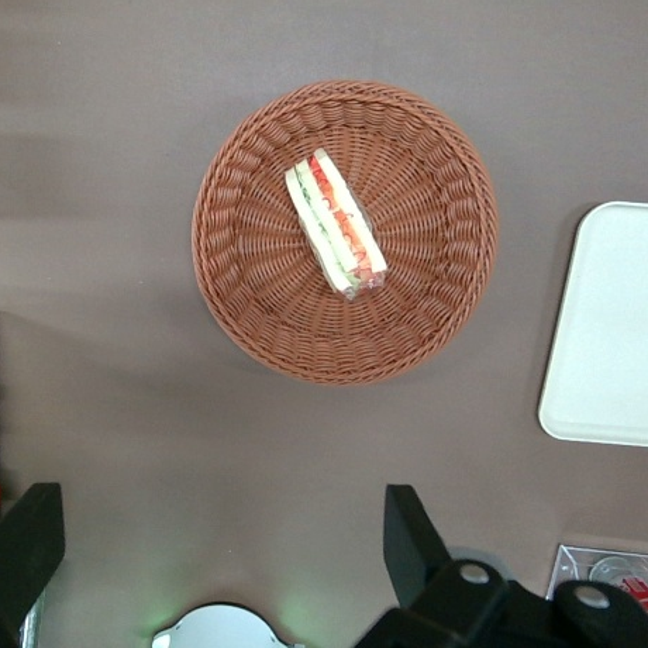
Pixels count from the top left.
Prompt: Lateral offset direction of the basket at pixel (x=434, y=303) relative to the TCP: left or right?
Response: right

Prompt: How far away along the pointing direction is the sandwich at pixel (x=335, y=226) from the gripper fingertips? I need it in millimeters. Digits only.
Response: 333

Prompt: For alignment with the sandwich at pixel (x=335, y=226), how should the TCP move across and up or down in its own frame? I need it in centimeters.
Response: 7.3 to the right, 7.8 up

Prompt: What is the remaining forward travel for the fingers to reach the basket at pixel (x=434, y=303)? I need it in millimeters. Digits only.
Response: 404

